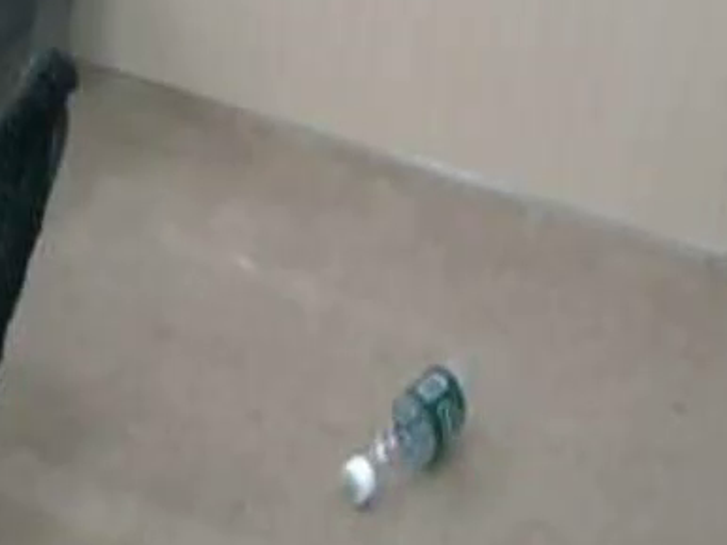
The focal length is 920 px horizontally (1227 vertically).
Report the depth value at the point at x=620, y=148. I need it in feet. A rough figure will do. 5
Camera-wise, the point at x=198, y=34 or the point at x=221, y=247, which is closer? point at x=221, y=247
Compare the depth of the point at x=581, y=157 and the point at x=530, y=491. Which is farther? point at x=581, y=157
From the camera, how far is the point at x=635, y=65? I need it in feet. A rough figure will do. 5
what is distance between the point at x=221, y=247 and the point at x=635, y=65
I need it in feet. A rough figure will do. 2
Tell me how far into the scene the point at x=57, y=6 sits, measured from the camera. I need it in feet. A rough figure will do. 5
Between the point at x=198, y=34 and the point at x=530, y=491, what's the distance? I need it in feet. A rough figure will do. 3
